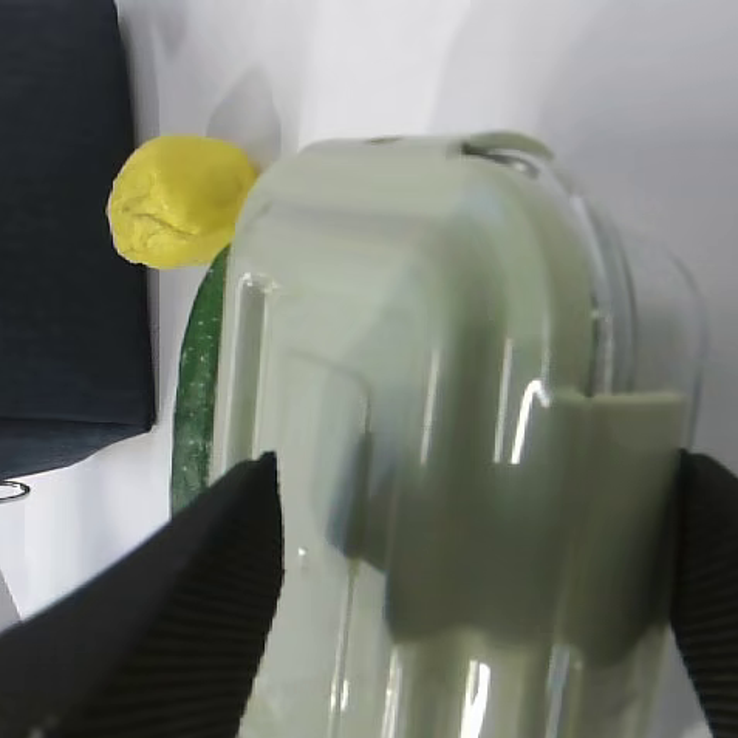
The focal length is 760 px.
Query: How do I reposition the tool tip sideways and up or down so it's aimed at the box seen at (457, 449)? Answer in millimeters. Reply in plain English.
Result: To center the box seen at (457, 449) on the tool axis, the gripper moves 1 mm to the left and 16 mm up.
